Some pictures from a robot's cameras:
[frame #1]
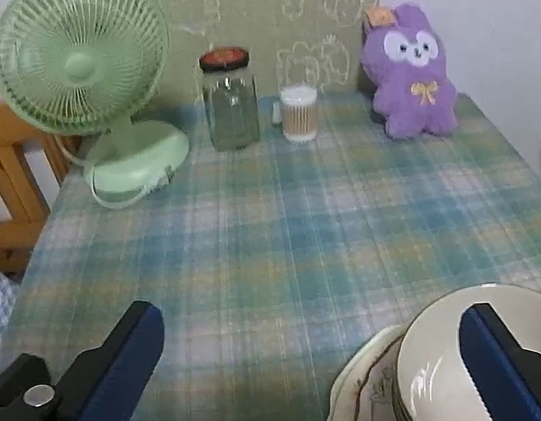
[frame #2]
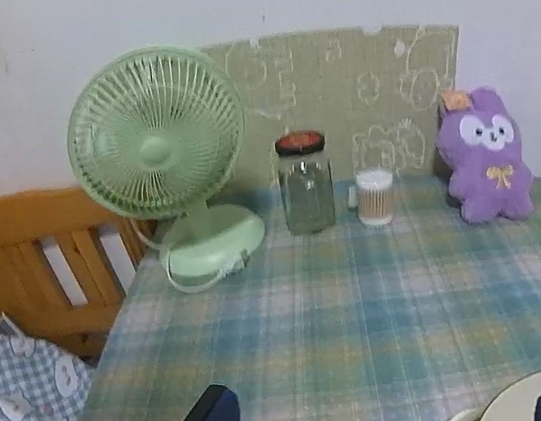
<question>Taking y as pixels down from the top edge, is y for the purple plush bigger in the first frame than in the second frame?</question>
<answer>No</answer>
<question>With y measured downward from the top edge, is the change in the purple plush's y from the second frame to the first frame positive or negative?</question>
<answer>Negative</answer>
